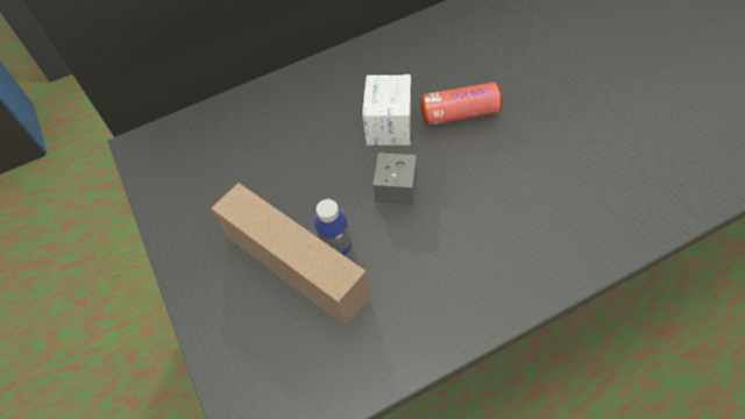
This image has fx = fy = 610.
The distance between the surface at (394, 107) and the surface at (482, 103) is 156 millimeters.
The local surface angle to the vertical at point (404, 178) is 90°.
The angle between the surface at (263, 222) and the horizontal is 0°.
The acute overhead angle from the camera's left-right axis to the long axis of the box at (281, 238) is 39°.
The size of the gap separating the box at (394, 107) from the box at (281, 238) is 220 millimeters.
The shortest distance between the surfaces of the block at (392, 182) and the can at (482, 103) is 92 millimeters.
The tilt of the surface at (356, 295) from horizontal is 90°.
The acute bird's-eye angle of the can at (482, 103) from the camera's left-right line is 9°.
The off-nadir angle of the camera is 34°.
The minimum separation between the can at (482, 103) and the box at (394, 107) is 16 millimeters.
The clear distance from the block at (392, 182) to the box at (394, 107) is 55 millimeters.
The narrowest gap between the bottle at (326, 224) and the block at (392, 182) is 74 millimeters.
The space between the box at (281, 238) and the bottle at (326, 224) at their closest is 13 millimeters.
